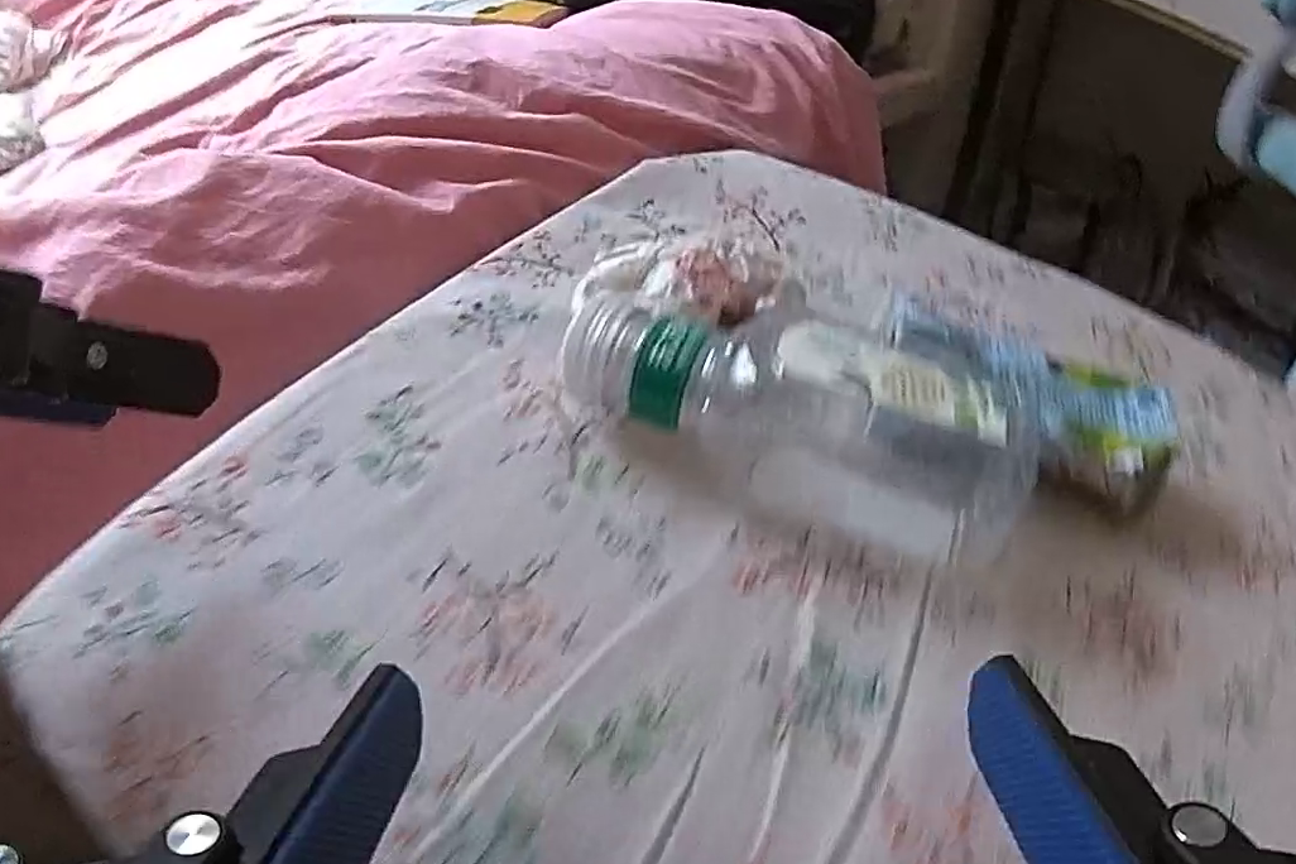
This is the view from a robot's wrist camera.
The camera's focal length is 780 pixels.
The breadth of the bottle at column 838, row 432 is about 7.2 centimeters.
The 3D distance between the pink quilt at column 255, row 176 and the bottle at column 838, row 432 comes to 33.2 centimeters.
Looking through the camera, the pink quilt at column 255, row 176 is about 34.6 centimeters away.
